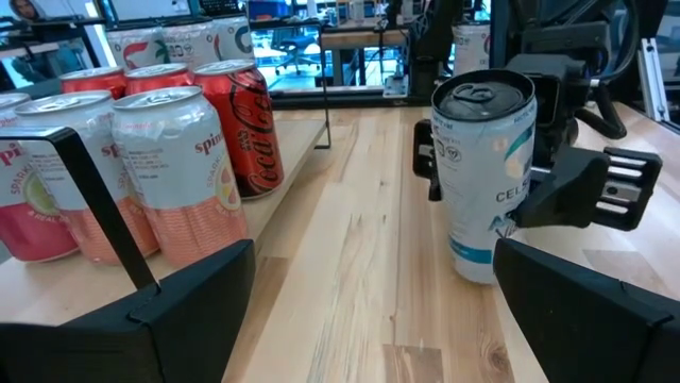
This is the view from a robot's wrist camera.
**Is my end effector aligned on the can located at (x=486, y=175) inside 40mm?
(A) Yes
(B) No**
B

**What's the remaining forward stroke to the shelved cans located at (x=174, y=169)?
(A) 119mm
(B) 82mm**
A

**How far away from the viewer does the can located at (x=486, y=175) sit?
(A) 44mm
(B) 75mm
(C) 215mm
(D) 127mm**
C

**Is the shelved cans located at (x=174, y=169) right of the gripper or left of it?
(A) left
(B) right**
A

